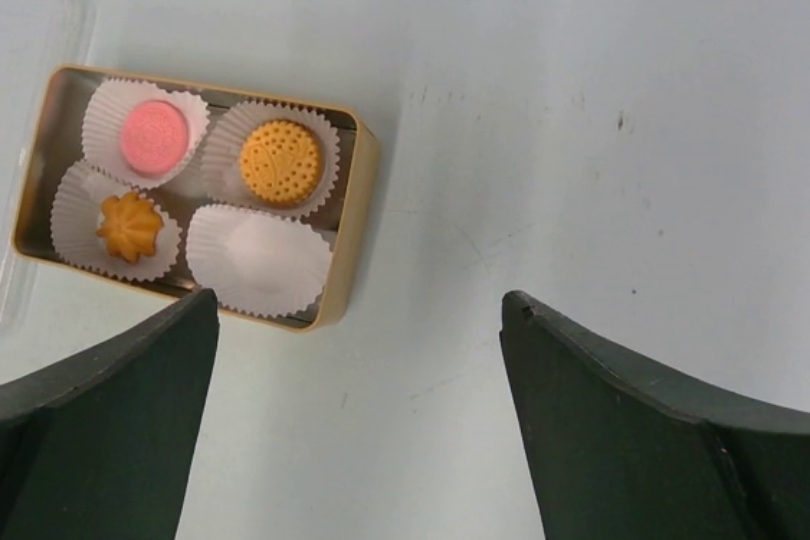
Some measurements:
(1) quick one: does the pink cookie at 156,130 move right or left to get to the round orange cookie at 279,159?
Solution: Right
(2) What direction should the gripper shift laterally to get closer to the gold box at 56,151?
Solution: Left
